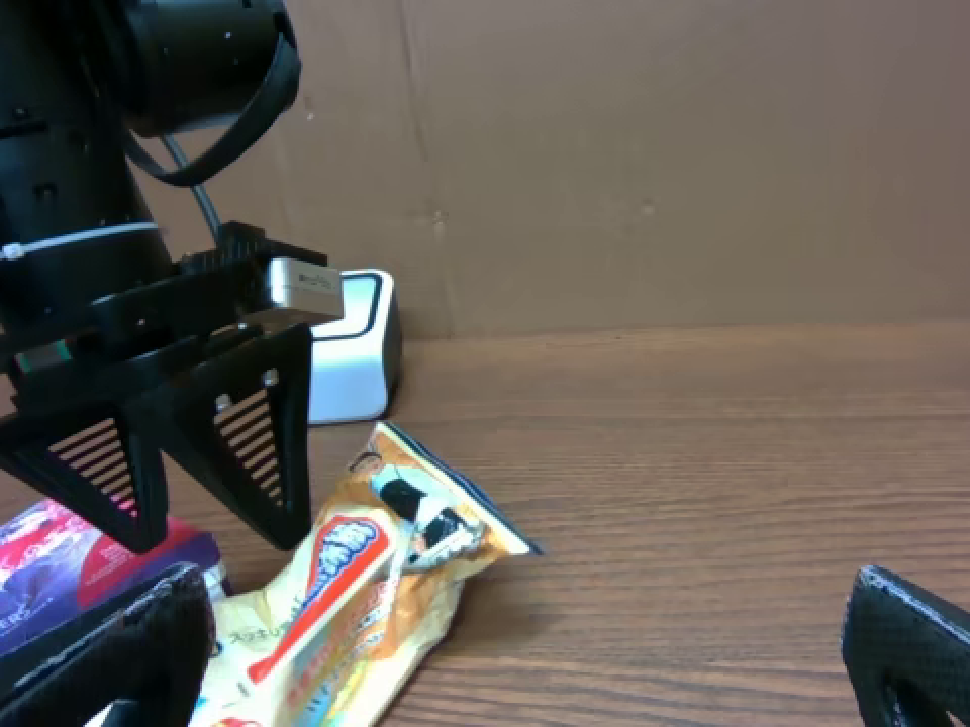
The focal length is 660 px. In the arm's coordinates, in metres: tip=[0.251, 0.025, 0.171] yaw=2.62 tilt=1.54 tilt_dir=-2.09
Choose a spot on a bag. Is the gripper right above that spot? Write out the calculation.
Bag: at (352, 586)
Where the gripper would land: below the image
Offset right in the image ≈ -0.091 m
Offset up in the image ≈ 0.144 m
Image right, in the arm's axes = (cos(yaw), sin(yaw)) = (cos(2.62), sin(2.62)) = (-0.867, 0.498)
Image up, in the arm's axes = (-sin(yaw), cos(yaw)) = (-0.498, -0.867)
Move = offset right × image right + offset up × image up = -0.091 × (-0.867, 0.498) + 0.144 × (-0.498, -0.867) = (0.007, -0.170) m
New position = tip + move = (0.251, 0.025) + (0.007, -0.170) = (0.258, -0.145) m
Length of the move = √(0.007² + (-0.170)²) = 0.170 m
Lined up (within 0.02 m)? 0.170 ≥ 0.02, so no
